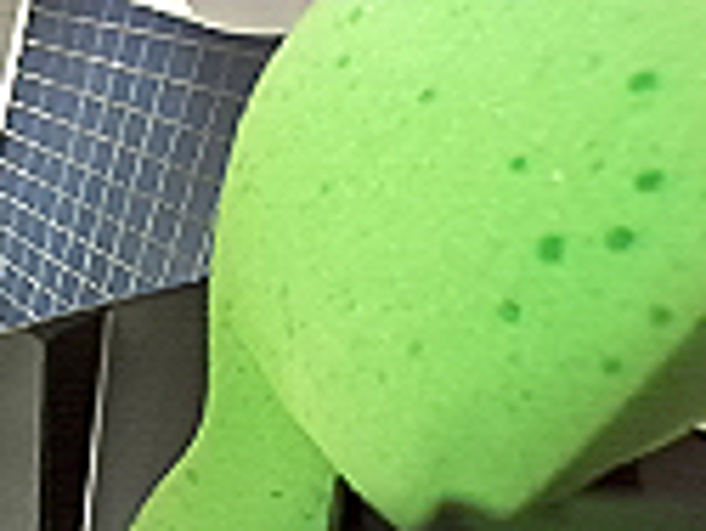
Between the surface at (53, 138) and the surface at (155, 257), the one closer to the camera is the surface at (155, 257).
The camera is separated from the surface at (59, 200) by 711 mm.
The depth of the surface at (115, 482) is 318 mm.
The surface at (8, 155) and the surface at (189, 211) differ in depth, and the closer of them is the surface at (189, 211).
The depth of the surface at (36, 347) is 324 mm.
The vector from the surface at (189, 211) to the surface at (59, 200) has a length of 271 mm.
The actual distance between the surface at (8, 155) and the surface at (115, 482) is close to 702 mm.
